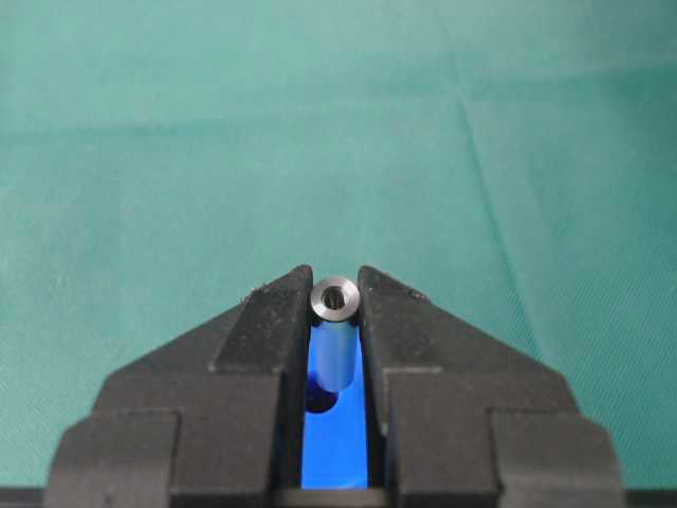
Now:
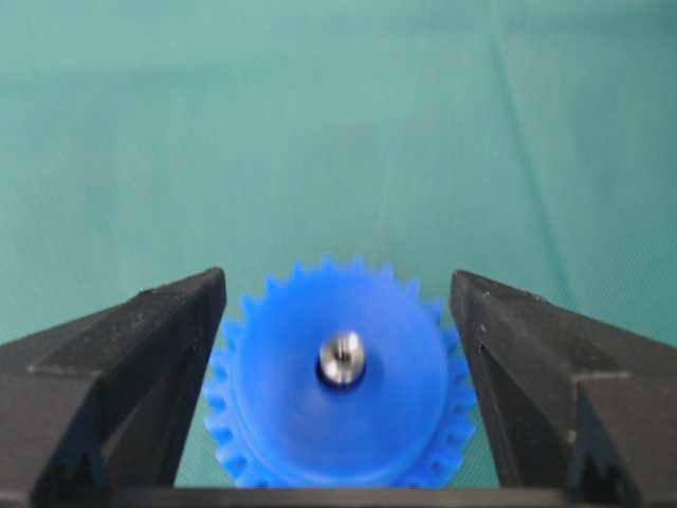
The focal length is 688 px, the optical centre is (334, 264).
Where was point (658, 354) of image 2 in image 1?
on the gripper
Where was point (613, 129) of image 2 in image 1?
[566, 181]
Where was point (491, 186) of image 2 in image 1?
[456, 231]
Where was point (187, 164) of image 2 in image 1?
[185, 209]
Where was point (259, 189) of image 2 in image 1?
[249, 232]
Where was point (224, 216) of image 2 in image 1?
[218, 256]
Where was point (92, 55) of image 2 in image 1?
[100, 109]
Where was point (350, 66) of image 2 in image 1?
[333, 121]
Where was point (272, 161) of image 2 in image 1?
[261, 207]
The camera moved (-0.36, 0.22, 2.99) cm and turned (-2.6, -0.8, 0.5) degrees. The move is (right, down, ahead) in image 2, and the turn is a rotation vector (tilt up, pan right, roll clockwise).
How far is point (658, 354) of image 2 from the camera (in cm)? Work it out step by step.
Match in image 1: it moves with the camera, so can't triangulate
Depth by eye ≈ 10.3 cm
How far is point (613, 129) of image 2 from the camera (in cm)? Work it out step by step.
Match in image 1: (566, 181)
Lens distortion: small
Corrected for the turn = (566, 181) rotated by (2.6, 0.8, -0.5) degrees = (577, 147)
Disparity in x = 577 - 613 = -36 px
Pixels from centre = 577 - 334 = 243 px
Depth = (focal length · move right - pixels from centre · move ahead) / disparity = (688 · (-0.36) - 243 · 2.99) / (-36) = (-247.68 - 726.57) / (-36) = -974.25 / (-36) = 27.1 cm
